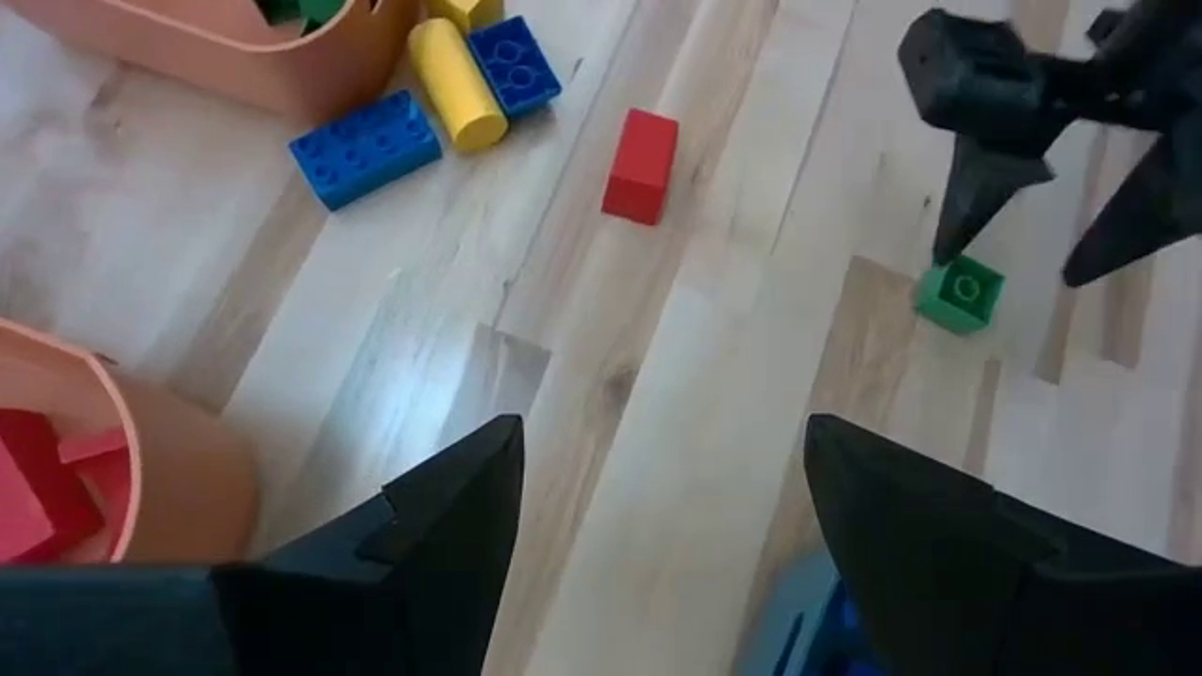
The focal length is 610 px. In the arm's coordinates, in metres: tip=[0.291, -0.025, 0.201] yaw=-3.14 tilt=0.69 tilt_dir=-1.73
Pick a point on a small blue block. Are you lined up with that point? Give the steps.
Small blue block: pixel (357, 153)
Spot straight below the gripper: (576, 512)
Gap right in the picture ≈ -0.112 m
Gap up in the picture ≈ 0.164 m
Picture right, in the arm's axes = (cos(yaw), sin(yaw)) = (cos(-3.14), sin(-3.14)) = (-1.000, -0.002)
Picture up, in the arm's axes = (-sin(yaw), cos(yaw)) = (0.002, -1.000)
Move = gap right * picture right + gap up * picture up = -0.112 * (-1.000, -0.002) + 0.164 * (0.002, -1.000) = (0.112, -0.164) m
Goal = tip + move = (0.291, -0.025) + (0.112, -0.164) = (0.403, -0.189) m
Length of the move = sqrt(0.112^2 + (-0.164)^2) = 0.199 m
Lined up (within 0.02 m)? 0.199 >= 0.02, so no
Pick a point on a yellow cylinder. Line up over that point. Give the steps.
Yellow cylinder: pixel (474, 121)
Spot straight below the gripper: (576, 512)
Gap right in the picture ≈ -0.057 m
Gap up in the picture ≈ 0.181 m
Picture right, in the arm's axes = (cos(yaw), sin(yaw)) = (cos(-3.14), sin(-3.14)) = (-1.000, -0.002)
Picture up, in the arm's axes = (-sin(yaw), cos(yaw)) = (0.002, -1.000)
Move = gap right * picture right + gap up * picture up = -0.057 * (-1.000, -0.002) + 0.181 * (0.002, -1.000) = (0.057, -0.181) m
Goal = tip + move = (0.291, -0.025) + (0.057, -0.181) = (0.348, -0.206) m
Length of the move = sqrt(0.057^2 + (-0.181)^2) = 0.190 m
Already lined up (within 0.02 m)? 0.190 >= 0.02, so no
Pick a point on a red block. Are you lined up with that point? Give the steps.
Red block: pixel (641, 175)
Spot straight below the gripper: (576, 512)
Gap right in the picture ≈ 0.026 m
Gap up in the picture ≈ 0.161 m
Picture right, in the arm's axes = (cos(yaw), sin(yaw)) = (cos(-3.14), sin(-3.14)) = (-1.000, -0.002)
Picture up, in the arm's axes = (-sin(yaw), cos(yaw)) = (0.002, -1.000)
Move = gap right * picture right + gap up * picture up = 0.026 * (-1.000, -0.002) + 0.161 * (0.002, -1.000) = (-0.026, -0.161) m
Goal = tip + move = (0.291, -0.025) + (-0.026, -0.161) = (0.265, -0.186) m
Length of the move = sqrt((-0.026)^2 + (-0.161)^2) = 0.163 m
Lined up (within 0.02 m)? 0.163 >= 0.02, so no
